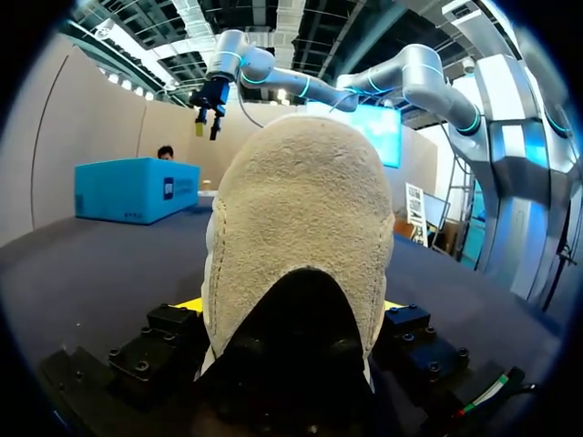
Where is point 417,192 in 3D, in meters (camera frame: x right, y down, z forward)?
(1.723, -0.411, 2.168)

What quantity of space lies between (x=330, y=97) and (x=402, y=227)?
1.46 m

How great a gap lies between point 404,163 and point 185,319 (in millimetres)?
2712

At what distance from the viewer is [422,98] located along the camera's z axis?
32.2cm

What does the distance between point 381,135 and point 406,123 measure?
257.4 centimetres

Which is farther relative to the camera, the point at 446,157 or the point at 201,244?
the point at 446,157

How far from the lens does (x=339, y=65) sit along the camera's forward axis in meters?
3.01

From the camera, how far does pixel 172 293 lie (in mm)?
143

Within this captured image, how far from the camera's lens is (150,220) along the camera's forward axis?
331 mm

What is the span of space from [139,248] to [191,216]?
25.7 cm

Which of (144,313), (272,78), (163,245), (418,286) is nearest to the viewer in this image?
(144,313)

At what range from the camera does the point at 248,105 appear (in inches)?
85.27

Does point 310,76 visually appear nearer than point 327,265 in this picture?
No

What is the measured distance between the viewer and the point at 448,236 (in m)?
1.99

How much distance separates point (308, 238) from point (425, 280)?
0.839ft

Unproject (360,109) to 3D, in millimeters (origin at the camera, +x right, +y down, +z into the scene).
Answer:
(746, -1203, 1692)

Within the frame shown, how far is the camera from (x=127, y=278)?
141mm

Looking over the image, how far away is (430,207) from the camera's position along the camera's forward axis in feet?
6.89

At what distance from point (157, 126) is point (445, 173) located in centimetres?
424.2

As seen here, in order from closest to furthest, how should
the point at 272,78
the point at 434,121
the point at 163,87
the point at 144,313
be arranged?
the point at 144,313 → the point at 272,78 → the point at 434,121 → the point at 163,87

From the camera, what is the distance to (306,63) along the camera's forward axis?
10.679ft

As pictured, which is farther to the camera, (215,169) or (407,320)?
(215,169)

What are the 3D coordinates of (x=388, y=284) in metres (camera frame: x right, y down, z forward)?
(0.120, 0.075, 0.205)
